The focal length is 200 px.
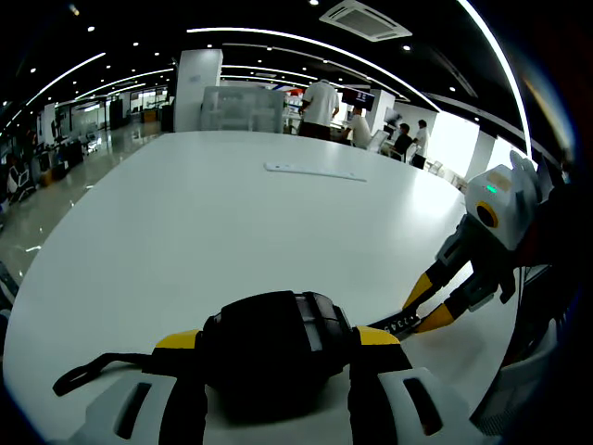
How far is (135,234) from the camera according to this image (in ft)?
0.684

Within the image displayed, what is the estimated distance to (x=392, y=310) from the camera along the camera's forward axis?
0.188 m

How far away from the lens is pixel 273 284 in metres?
0.196

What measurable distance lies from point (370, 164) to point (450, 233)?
478mm

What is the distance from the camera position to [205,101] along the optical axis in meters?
0.856

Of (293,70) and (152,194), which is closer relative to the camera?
(152,194)

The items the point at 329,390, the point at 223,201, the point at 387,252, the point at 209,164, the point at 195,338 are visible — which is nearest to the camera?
the point at 195,338

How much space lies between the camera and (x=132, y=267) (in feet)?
0.552

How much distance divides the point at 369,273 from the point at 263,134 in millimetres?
848

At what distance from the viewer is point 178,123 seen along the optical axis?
3.421 m

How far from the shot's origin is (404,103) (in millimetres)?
4467

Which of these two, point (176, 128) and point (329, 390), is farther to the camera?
point (176, 128)

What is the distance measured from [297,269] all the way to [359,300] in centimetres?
7.7

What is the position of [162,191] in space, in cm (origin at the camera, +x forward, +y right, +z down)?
(30.3, -22.8, -7.8)

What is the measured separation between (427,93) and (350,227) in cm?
604.9

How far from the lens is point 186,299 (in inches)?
6.29

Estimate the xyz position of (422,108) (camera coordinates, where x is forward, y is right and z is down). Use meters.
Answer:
(3.949, 4.068, -3.758)
